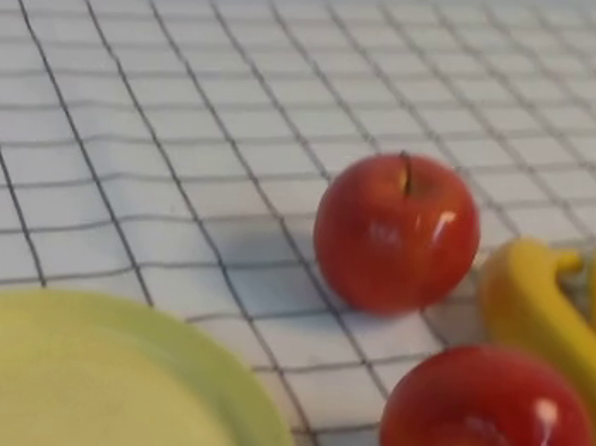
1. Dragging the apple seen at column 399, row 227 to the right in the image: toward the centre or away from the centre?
Away from the centre
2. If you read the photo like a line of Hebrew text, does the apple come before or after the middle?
Before
